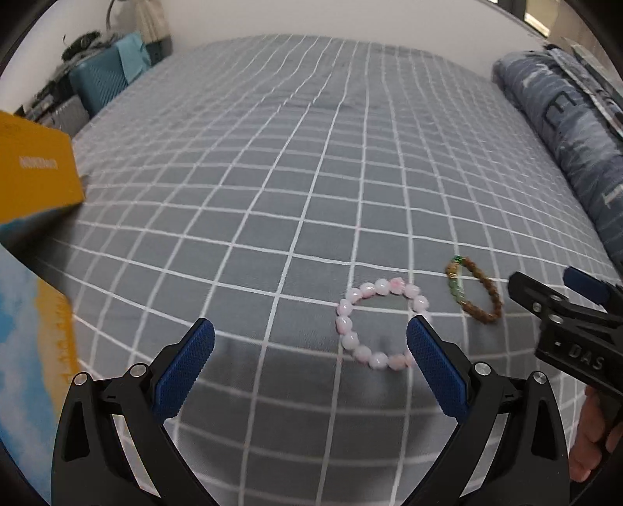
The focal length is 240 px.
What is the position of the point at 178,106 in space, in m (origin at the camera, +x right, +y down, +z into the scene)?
(-0.291, -0.329, 0.395)

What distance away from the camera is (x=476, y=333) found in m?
0.153

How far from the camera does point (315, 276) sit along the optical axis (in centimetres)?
18.1

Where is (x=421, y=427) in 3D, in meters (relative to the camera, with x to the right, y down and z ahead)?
(0.075, 0.115, 0.117)

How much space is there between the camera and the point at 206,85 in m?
0.456

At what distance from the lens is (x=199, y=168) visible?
0.258 metres

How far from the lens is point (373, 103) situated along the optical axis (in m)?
0.390

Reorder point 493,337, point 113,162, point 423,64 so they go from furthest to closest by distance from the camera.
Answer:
point 423,64 > point 113,162 > point 493,337

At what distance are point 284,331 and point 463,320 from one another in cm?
14.1

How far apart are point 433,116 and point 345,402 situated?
52.4 centimetres

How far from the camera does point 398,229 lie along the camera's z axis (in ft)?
0.691

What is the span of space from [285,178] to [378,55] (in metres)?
0.705

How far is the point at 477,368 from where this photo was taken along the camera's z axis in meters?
0.063

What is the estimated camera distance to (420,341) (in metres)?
0.096

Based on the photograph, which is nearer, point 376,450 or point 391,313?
point 376,450

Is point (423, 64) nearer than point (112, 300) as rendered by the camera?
No

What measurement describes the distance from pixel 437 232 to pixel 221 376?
223 millimetres

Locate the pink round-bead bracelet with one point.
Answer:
(380, 323)
